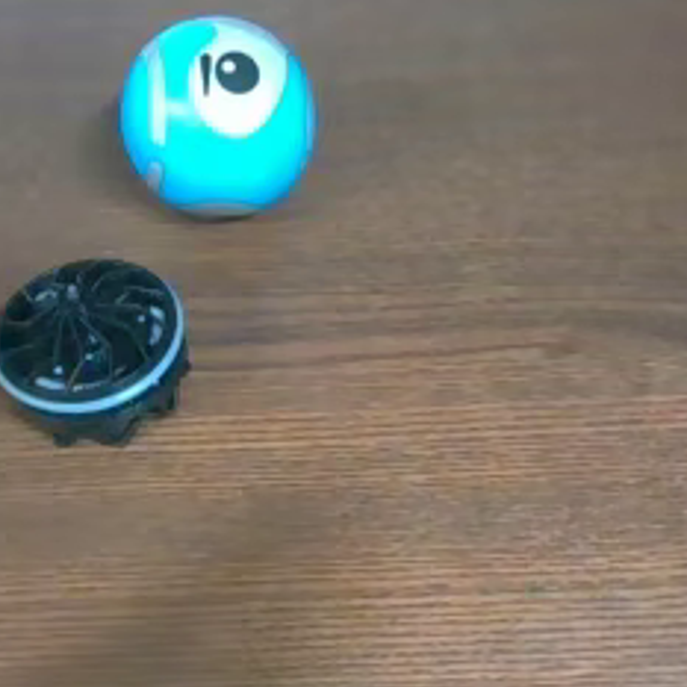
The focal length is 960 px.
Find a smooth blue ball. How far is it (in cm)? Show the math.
Pixel: (213, 98)
Edge pixels: (218, 19), (218, 216)
Span in the image = 216 − 19 = 197 px
Actual span ≈ 5.7 cm
Distance = focal length × actual span / span in the image = 960 × 5.7 / 197 = 27.8 cm
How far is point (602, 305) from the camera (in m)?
0.29
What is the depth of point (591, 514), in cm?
25.0
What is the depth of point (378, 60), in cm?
37.0
